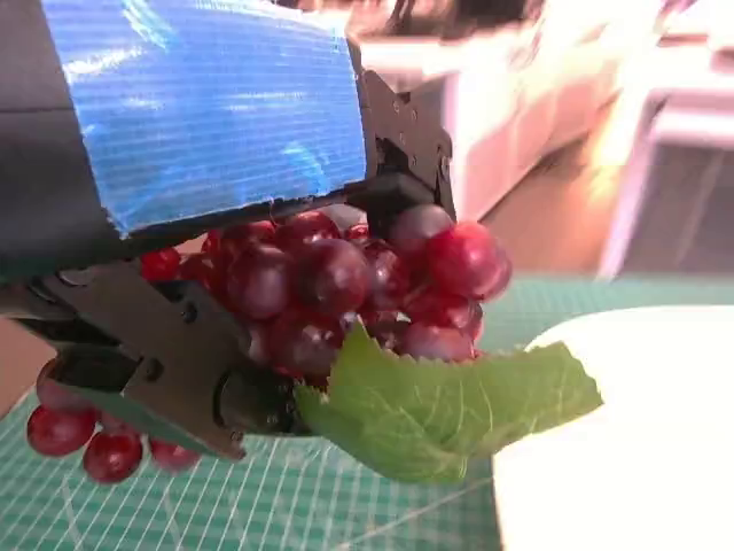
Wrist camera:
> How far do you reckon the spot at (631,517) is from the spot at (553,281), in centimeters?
21 cm.
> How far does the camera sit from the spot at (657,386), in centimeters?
25 cm.
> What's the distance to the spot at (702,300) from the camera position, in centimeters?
34 cm.
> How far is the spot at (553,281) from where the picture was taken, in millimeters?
376 mm.
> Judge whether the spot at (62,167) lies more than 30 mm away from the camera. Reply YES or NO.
YES.
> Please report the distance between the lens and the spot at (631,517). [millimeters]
201 mm.
